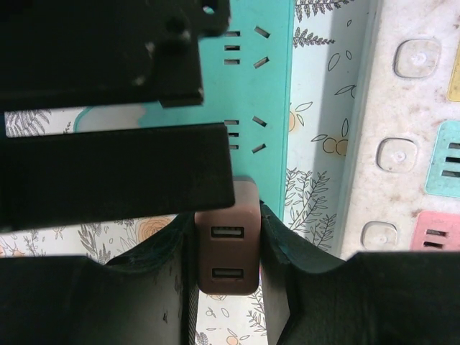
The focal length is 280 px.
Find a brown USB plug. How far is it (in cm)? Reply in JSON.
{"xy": [228, 231], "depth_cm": 11.1}
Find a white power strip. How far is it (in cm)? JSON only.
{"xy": [405, 100], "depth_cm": 12.3}
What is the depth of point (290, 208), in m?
0.181
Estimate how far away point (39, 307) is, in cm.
3.1
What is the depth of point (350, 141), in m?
0.146
